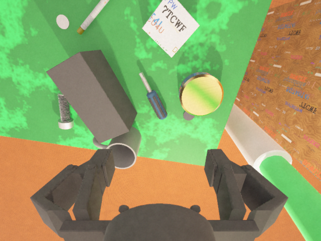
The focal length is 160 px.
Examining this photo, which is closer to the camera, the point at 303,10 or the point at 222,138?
the point at 303,10

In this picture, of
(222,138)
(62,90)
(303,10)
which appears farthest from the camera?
(222,138)

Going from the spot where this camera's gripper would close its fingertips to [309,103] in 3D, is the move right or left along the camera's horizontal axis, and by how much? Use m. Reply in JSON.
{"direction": "right", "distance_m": 0.496}

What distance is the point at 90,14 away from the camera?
0.933ft

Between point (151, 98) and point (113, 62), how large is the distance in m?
0.105

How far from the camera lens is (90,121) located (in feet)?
0.946

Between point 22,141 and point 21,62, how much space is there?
51.11 inches

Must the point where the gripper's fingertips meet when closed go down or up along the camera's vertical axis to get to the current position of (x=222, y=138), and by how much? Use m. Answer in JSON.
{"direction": "down", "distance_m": 0.103}

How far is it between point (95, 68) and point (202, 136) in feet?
0.899

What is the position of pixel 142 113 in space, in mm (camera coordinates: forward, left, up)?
(372, 41, 16)

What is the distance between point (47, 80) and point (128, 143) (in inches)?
8.79

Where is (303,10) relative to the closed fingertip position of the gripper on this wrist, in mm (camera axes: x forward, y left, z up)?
(480, -551, 457)

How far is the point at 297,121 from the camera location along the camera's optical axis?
0.574 metres

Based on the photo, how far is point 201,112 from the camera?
0.326m

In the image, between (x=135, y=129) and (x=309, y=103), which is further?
(x=309, y=103)

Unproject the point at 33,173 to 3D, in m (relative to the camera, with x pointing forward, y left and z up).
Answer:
(1.444, 1.137, -0.473)

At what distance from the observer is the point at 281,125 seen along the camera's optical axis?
64.4 cm

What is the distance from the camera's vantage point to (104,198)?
5.075 ft

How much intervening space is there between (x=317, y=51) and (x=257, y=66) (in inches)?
13.58

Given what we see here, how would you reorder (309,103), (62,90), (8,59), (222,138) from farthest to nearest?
(222,138) > (309,103) > (8,59) > (62,90)

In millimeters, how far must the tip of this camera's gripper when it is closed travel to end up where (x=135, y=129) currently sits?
251

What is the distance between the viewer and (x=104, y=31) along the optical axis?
30.3 cm

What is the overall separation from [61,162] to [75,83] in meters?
1.384

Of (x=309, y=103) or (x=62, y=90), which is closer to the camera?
(x=62, y=90)

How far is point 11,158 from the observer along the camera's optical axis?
1.379 meters

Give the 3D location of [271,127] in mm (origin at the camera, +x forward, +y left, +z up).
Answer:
(697, -477, -31)

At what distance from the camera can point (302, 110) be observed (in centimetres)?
55.8
